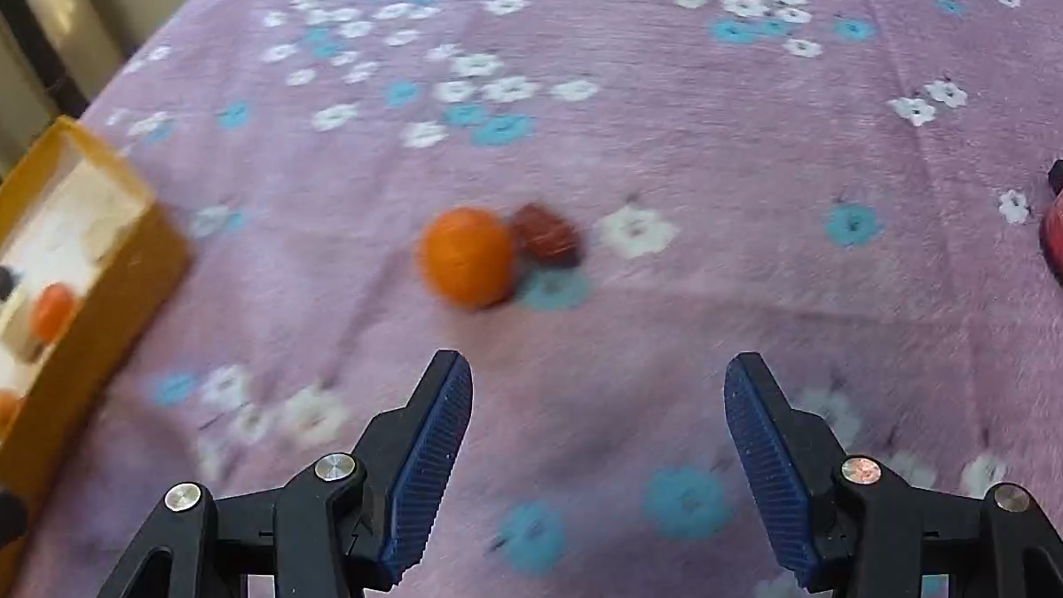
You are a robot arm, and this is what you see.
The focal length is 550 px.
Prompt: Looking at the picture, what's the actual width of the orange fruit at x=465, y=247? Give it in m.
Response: 0.033m.

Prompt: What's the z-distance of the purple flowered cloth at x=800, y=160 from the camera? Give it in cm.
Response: 22.7cm.

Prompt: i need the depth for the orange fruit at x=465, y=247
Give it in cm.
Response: 17.6cm.

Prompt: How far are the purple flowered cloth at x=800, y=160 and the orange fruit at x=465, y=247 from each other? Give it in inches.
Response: 5.8in.

